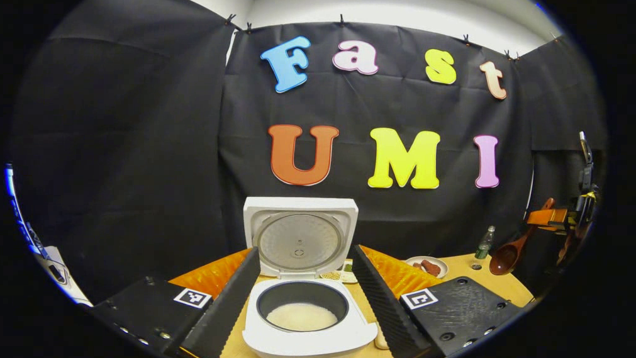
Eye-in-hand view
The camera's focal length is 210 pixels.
1. In this picture, how far from the camera is pixel (306, 16) in millimeters? Use a full sentence.
The camera sees pixel (306, 16) at a depth of 769 mm.
2. In this picture, how far from the camera is pixel (365, 192) in millimeters? Use a full sentence.
The camera sees pixel (365, 192) at a depth of 826 mm.
3. In this picture, how far from the camera is pixel (309, 39) in millimeters? Use a full sentence.
The camera sees pixel (309, 39) at a depth of 784 mm.
4. In this picture, how far from the camera is pixel (207, 94) in millimeters? Use a full sentence.
The camera sees pixel (207, 94) at a depth of 723 mm.
5. In this picture, how far from the camera is pixel (255, 194) in millimeters? Use a full sentence.
The camera sees pixel (255, 194) at a depth of 871 mm.
6. In this picture, how far from the camera is pixel (284, 189) in millimeters? Use a full sentence.
The camera sees pixel (284, 189) at a depth of 874 mm.
